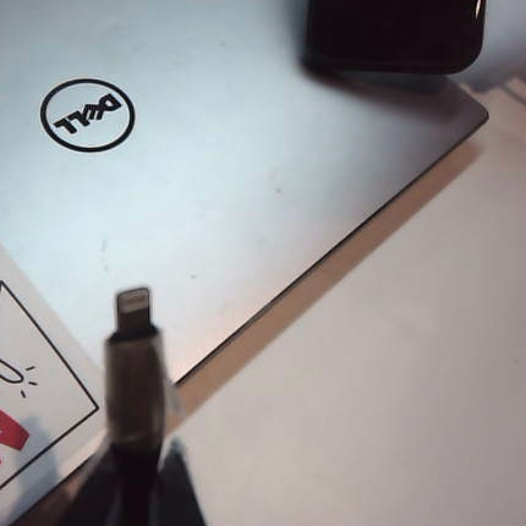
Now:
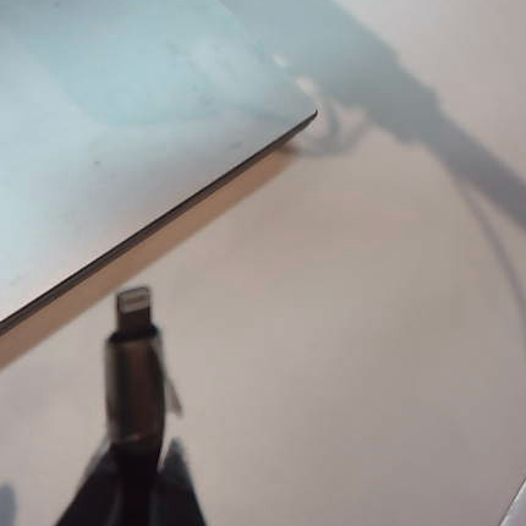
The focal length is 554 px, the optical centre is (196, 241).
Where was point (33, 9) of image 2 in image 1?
[202, 51]
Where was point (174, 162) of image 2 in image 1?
[351, 182]
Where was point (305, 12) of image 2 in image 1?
hidden
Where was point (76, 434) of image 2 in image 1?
[289, 456]
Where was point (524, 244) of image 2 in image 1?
out of view
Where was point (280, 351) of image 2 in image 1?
[481, 369]
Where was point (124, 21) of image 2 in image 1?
[284, 50]
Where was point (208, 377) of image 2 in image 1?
[409, 398]
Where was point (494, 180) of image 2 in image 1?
out of view
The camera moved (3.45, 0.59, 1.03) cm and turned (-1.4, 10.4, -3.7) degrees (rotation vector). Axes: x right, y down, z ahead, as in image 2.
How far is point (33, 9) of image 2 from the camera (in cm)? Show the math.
Same point in image 1: (202, 51)
Lens distortion: small
Corrected for the turn = (202, 51) rotated by (1.4, -10.4, 3.7) degrees = (113, 31)
Shift in x = 113 - 33 = 80 px
Pixels from centre = 113 - 196 = -83 px
Depth = (focal length * move right - pixels from centre * move ahead) / shift = (554 * 3.45 - (-83) * 1.03) / 80 = (1911.3 - (-85.49)) / 80 = 1996.79 / 80 = 25.0 cm
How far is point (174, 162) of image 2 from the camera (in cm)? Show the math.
Same point in image 1: (351, 182)
Lens distortion: small
Corrected for the turn = (351, 182) rotated by (1.4, -10.4, 3.7) degrees = (251, 177)
Shift in x = 251 - 174 = 77 px
Pixels from centre = 251 - 196 = 55 px
Depth = (focal length * move right - pixels from centre * move ahead) / shift = (554 * 3.45 - 55 * 1.03) / 77 = (1911.3 - 56.65) / 77 = 1854.65 / 77 = 24.1 cm
